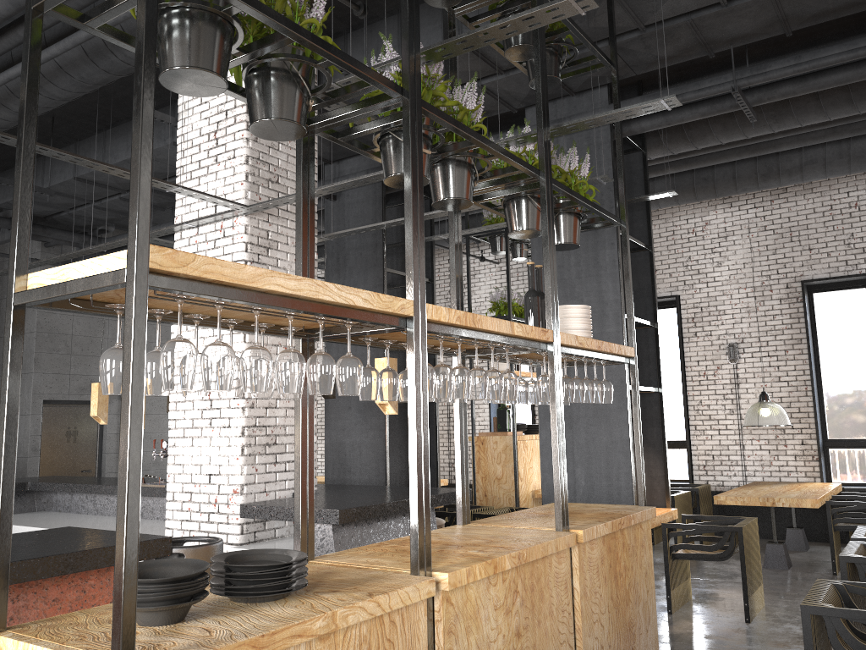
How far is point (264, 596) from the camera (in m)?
2.38
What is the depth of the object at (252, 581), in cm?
239.8
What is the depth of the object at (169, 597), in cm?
212.1
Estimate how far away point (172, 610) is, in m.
2.08
